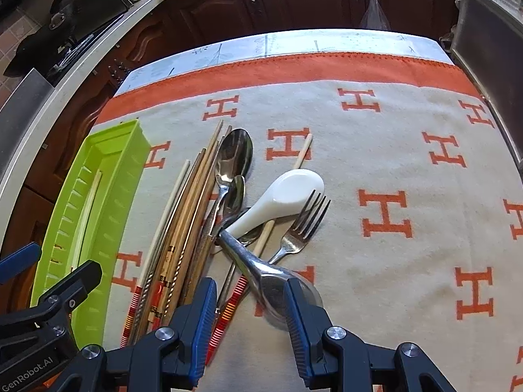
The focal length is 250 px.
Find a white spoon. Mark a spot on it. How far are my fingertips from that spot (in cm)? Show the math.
Where the fingertips would meet: pixel (250, 295), depth ≈ 12.9 cm
White spoon: pixel (284, 198), depth ≈ 20.6 cm
Ahead = object depth - fingertip depth = 20.6 - 12.9 = 7.7 cm
Right of the fingertips ≈ 2.8 cm
Down from the fingertips ≈ -5.9 cm
Straight-line distance = √(ahead² + right² + down²) = √(7.7² + 2.8² + (-5.9)²) = 10.1 cm
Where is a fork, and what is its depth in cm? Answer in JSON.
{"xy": [304, 226], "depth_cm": 20.8}
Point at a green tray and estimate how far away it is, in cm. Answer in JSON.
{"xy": [111, 156], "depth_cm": 33.0}
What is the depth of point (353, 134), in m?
0.232
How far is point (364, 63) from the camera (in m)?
0.271
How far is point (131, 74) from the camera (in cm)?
46.5
